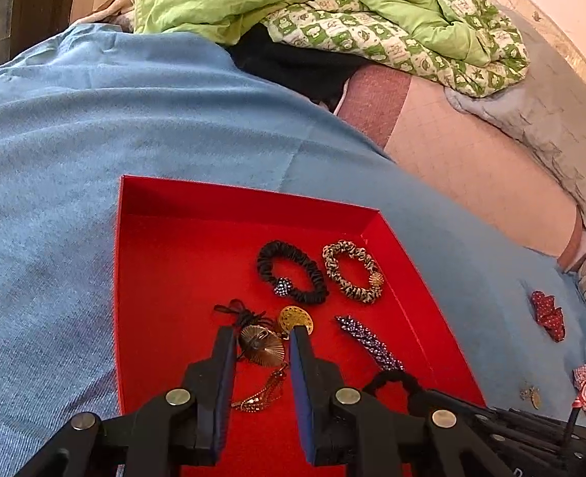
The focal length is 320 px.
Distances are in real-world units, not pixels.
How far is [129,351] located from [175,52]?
1.589 feet

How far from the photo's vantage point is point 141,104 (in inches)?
12.07

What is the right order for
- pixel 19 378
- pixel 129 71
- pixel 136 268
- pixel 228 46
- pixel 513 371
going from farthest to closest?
pixel 228 46, pixel 129 71, pixel 513 371, pixel 136 268, pixel 19 378

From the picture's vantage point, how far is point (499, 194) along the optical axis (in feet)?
1.967

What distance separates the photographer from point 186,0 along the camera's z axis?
41.0 cm

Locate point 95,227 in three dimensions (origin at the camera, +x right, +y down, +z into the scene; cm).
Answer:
(-13.6, -0.9, 18.8)

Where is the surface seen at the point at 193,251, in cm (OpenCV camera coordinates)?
(-6.9, 0.9, 21.1)

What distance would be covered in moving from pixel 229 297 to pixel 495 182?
0.651m

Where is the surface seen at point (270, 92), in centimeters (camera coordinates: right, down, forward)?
(-3.1, -22.0, 44.0)

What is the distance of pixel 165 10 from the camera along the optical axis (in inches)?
16.53

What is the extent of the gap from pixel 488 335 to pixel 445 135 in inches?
16.12

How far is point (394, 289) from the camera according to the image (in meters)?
0.280

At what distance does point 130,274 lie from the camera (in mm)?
175

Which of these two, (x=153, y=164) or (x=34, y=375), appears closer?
(x=34, y=375)

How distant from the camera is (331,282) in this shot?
9.88 inches

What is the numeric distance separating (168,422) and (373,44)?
24.14 inches

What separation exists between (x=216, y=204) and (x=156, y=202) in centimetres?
4.5

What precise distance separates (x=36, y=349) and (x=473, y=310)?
414 millimetres

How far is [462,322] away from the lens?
0.997ft

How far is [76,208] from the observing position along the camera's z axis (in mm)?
190

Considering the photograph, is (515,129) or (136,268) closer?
(136,268)

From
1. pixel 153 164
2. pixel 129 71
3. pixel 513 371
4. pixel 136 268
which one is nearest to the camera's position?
pixel 136 268

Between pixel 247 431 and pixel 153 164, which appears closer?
pixel 247 431
